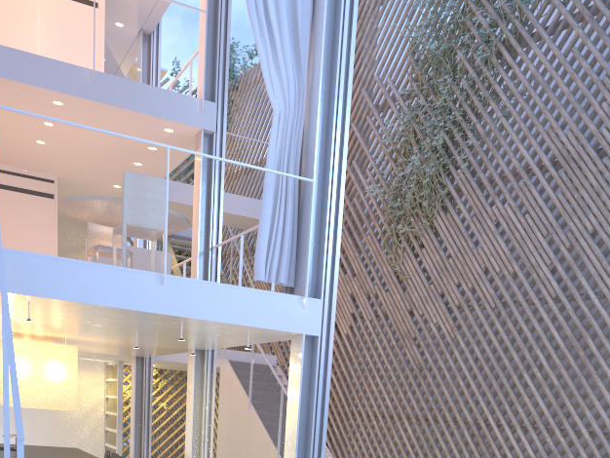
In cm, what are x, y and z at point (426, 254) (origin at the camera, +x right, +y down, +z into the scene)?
(87, 16, 626)

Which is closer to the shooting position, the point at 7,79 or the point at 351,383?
the point at 7,79

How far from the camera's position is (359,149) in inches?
293

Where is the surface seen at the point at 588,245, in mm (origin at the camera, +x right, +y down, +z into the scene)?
(1616, 66, 4945)

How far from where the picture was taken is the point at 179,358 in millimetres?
7657

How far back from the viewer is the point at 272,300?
12.9 ft

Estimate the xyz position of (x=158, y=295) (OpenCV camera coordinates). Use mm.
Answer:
(-632, 274, 3736)

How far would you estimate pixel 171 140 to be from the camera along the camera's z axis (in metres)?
6.24

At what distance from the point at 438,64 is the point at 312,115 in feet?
8.84

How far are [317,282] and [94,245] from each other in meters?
1.34

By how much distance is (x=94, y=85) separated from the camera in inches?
224

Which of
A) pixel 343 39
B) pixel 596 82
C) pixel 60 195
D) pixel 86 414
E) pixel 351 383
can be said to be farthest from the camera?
pixel 86 414

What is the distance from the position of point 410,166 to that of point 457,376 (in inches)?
60.6

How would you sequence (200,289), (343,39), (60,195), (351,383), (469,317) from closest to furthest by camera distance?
(200,289), (343,39), (469,317), (351,383), (60,195)

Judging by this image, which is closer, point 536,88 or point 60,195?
point 536,88

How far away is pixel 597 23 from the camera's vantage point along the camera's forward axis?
5.31 meters

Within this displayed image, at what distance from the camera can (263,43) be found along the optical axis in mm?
4247

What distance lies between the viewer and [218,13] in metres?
6.10

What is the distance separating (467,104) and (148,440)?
3.71 meters

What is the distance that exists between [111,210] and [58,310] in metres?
0.56

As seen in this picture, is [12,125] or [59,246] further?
[59,246]

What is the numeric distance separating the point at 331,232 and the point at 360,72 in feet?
12.2

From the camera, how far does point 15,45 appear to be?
6913 mm
